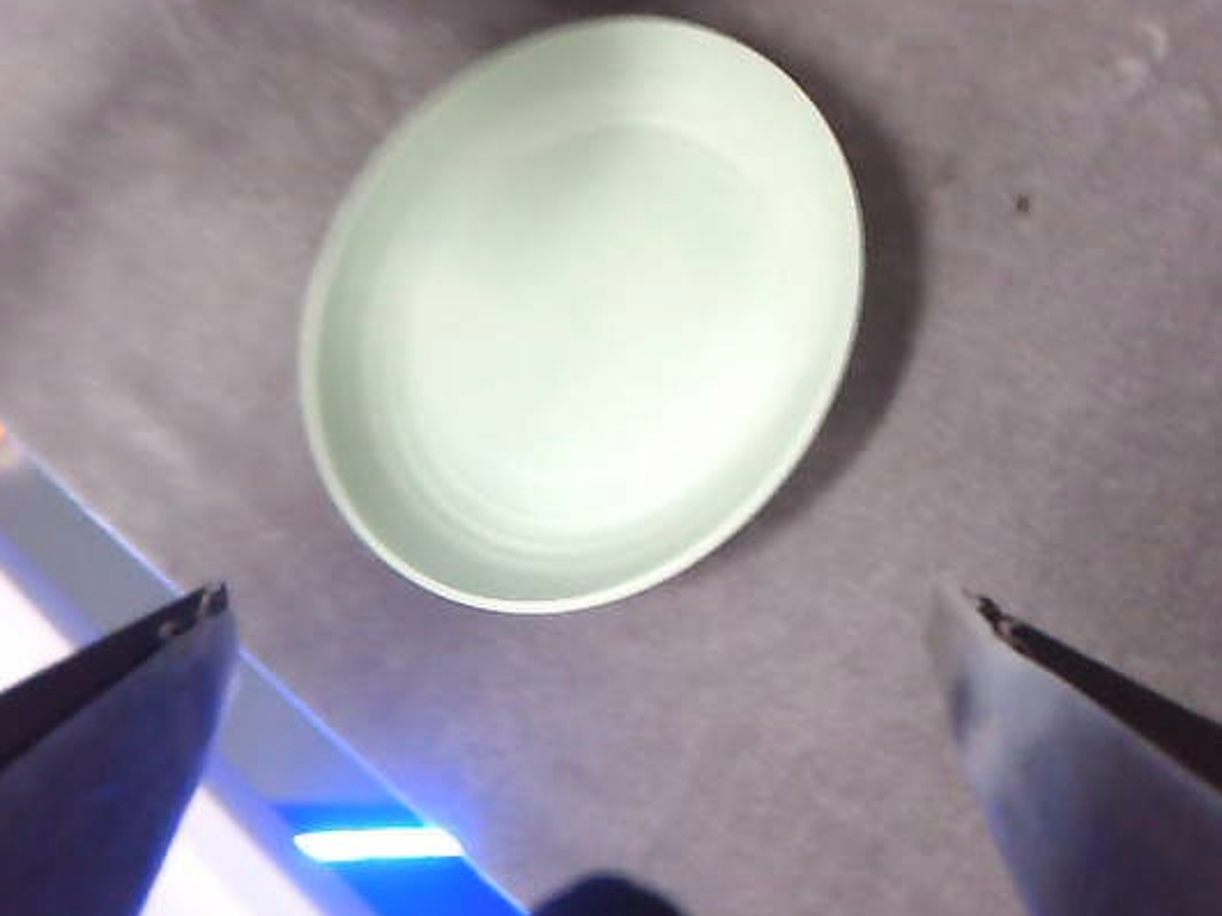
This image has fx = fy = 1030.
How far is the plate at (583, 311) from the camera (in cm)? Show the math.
True size ≈ 19.7 cm
Opposite edges: (407, 576), (756, 53)
Apparent size = sqrt((756 - 407)^2 + (576 - 53)^2) = 629 px
Depth = focal length * true size / apparent size = 1030 * 19.7 / 629 = 32.3 cm
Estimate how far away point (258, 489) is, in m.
0.402
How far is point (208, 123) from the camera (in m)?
0.467
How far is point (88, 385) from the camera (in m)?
0.458
